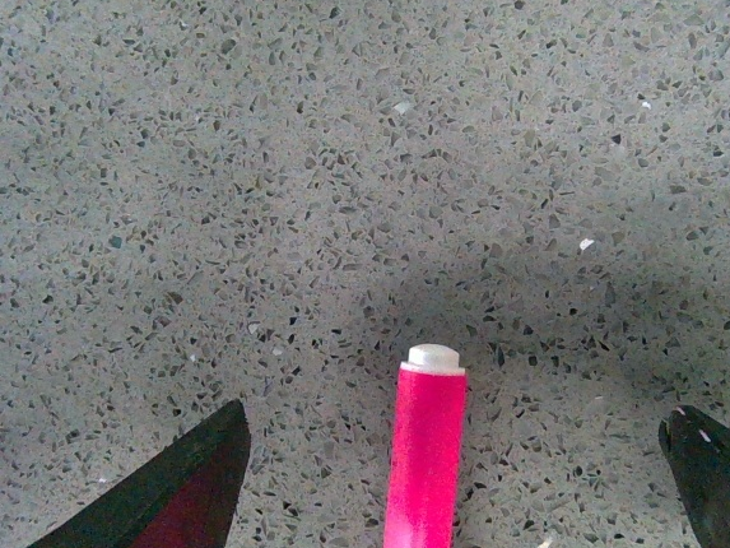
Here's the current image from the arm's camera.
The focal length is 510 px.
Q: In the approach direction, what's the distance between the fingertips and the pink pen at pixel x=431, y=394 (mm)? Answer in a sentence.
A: Ignoring sideways offset, the pink pen is ahead of the fingertips along the tool axis by 10 millimeters.
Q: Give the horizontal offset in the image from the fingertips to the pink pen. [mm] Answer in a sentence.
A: I need to move sideways to line up with the pink pen, and the move is 3 millimeters to the left.
